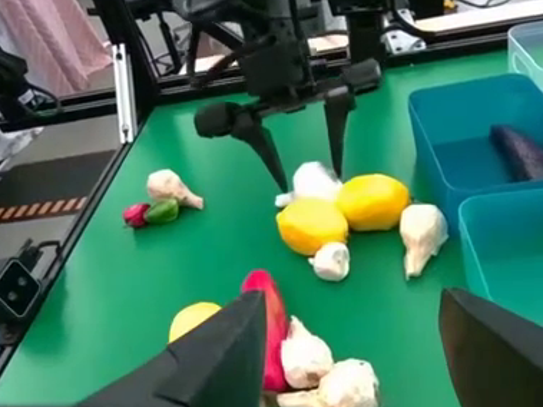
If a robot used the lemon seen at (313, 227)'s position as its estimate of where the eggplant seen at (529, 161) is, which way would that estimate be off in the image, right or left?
Left.
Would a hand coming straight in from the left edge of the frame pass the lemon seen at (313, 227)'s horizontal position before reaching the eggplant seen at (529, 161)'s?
Yes.
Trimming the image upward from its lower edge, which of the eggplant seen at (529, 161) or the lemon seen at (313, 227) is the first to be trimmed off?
The lemon.
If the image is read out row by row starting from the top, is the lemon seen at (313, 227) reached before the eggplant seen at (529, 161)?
No.
